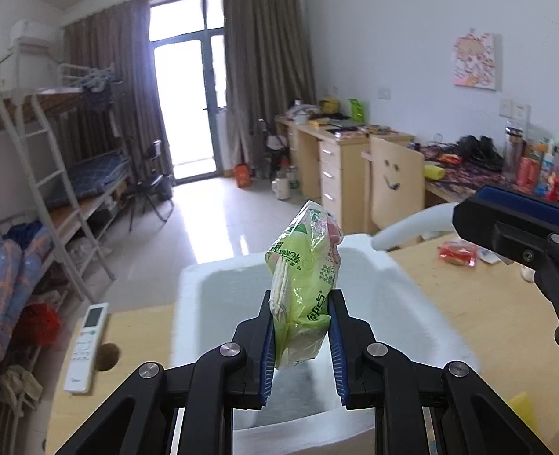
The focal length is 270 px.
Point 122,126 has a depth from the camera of 269.8 cm.
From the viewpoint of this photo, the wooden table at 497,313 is 30.4 cm away.
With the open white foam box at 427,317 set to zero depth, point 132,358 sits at 17.2 cm.
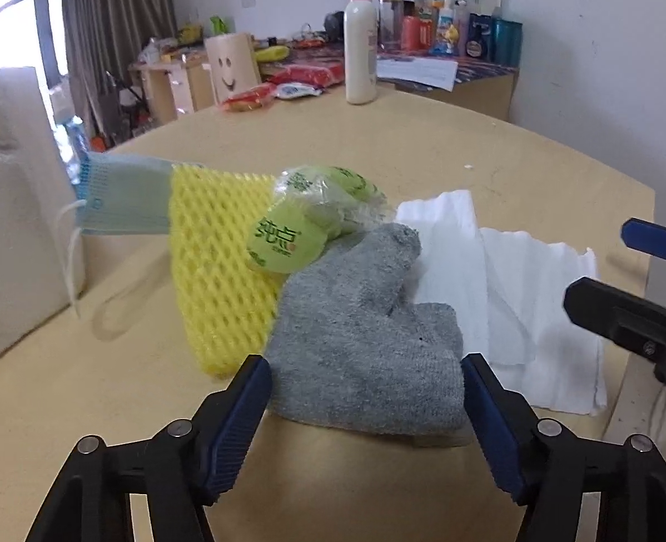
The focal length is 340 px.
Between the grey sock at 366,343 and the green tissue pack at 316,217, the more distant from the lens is the green tissue pack.
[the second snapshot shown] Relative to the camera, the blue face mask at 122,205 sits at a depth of 15.1 cm.
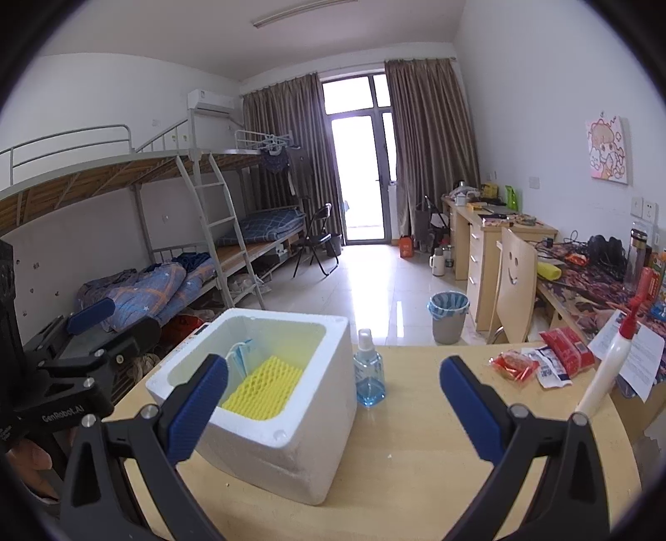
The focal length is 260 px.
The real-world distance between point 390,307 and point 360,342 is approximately 181.7 cm.
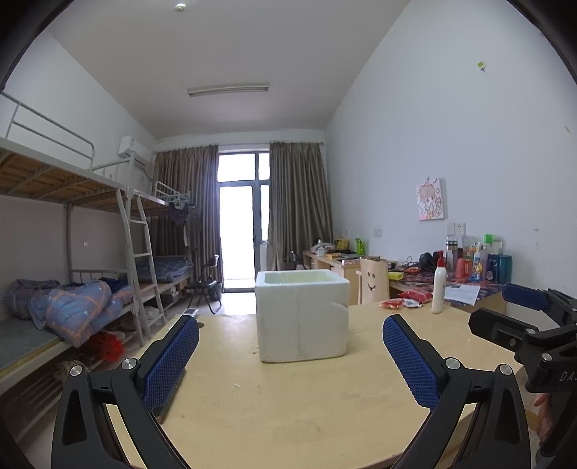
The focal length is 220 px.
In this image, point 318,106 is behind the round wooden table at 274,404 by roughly 282.3 cm.
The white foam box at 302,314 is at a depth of 39.9 cm.
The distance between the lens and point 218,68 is 197.4 cm.
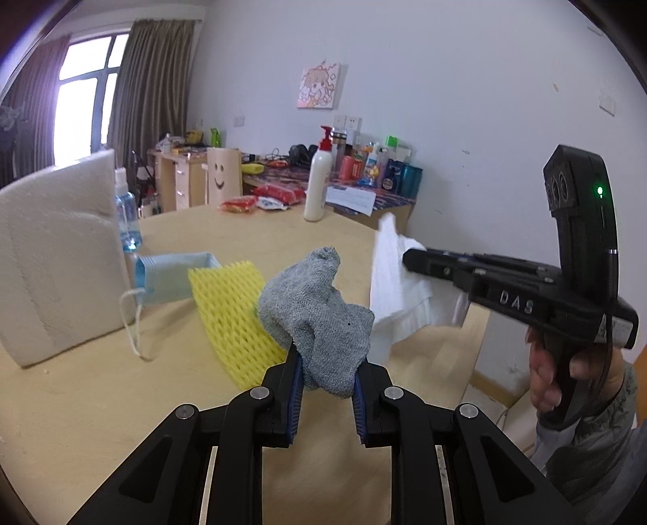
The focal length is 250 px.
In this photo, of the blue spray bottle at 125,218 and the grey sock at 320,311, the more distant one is the blue spray bottle.
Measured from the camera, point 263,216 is 49.2 cm away.
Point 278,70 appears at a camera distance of 126.5 cm.
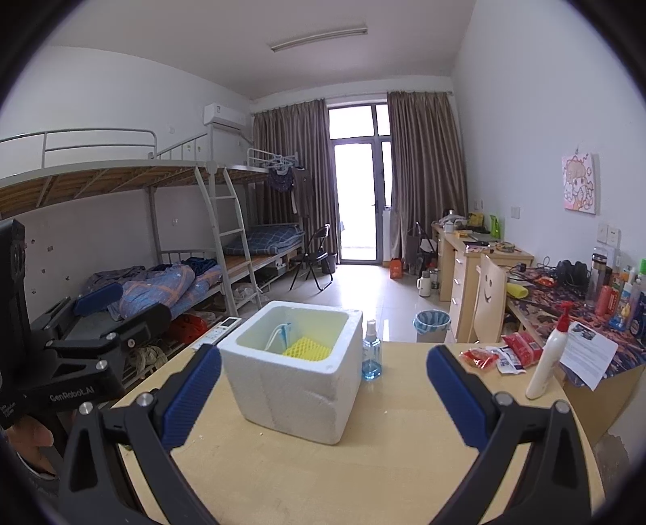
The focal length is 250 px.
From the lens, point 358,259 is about 395.4 cm away.
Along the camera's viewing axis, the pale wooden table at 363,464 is 27.7 cm out.
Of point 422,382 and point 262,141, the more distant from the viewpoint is point 262,141.
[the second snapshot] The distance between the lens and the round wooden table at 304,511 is 10.0 cm.
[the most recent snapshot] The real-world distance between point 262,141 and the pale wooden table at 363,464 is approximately 440.9 cm.
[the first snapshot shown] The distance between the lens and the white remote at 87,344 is 32.0 cm.
